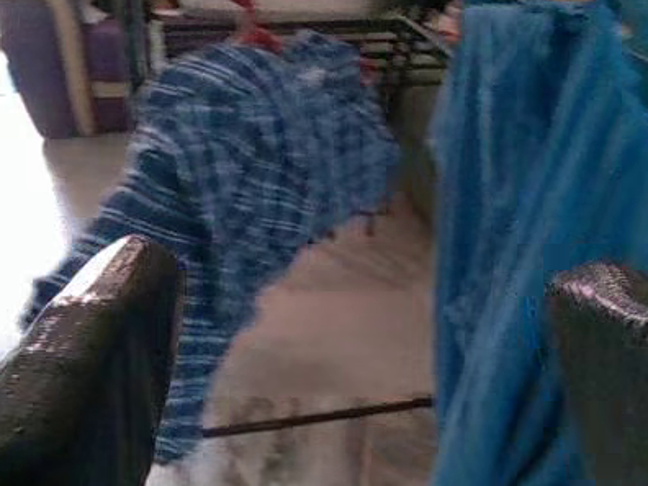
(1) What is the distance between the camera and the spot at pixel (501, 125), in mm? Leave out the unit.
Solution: 546
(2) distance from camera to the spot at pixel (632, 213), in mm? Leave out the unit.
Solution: 433
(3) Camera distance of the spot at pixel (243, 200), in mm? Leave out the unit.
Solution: 386
